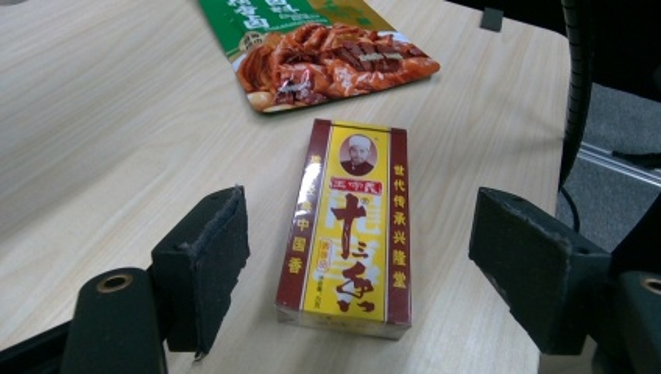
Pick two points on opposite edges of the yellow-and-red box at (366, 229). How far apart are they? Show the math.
Real size ≈ 5.7 cm
Edge pixels: (294, 219), (409, 235)
Apparent size = √((409 − 294)² + (235 − 219)²) = 116 px
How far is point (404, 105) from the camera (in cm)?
26.3
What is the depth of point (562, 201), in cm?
106.1
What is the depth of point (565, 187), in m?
1.095
